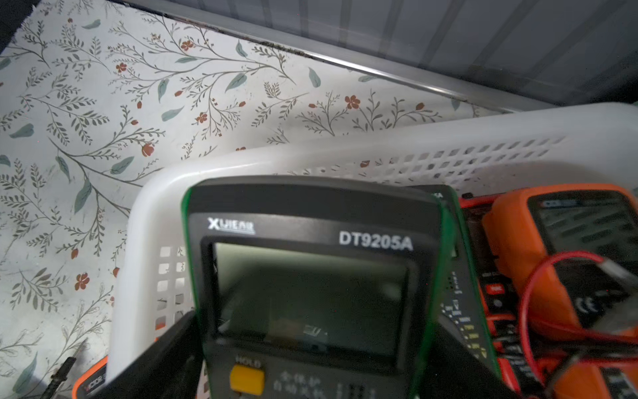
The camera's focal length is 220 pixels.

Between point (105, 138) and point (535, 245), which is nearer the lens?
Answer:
Point (535, 245).
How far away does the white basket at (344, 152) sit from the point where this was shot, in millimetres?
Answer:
156 millimeters.
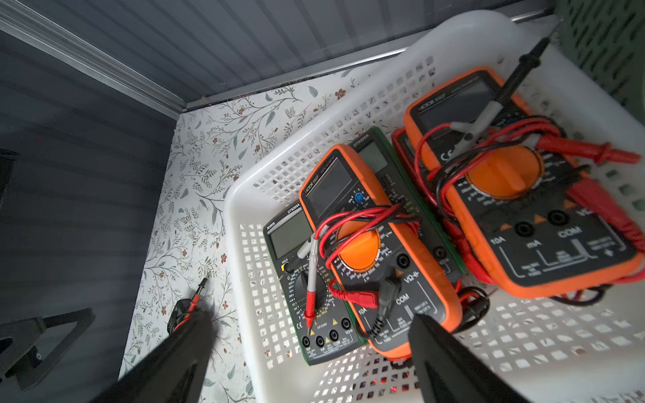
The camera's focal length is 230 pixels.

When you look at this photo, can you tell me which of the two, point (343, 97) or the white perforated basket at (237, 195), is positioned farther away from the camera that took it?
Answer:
The white perforated basket at (237, 195).
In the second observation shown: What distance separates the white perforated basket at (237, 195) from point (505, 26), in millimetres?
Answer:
325 millimeters.
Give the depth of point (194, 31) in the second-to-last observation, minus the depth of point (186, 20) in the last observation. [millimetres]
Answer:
-89 millimeters.
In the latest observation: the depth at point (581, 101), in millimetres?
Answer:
159 millimeters.
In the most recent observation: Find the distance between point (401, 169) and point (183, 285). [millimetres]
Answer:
497 millimeters.
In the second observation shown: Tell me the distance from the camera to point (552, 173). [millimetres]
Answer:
155 millimeters.
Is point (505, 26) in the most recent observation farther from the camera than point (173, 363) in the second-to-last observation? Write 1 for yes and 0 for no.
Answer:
1
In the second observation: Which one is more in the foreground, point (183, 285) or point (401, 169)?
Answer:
Point (401, 169).
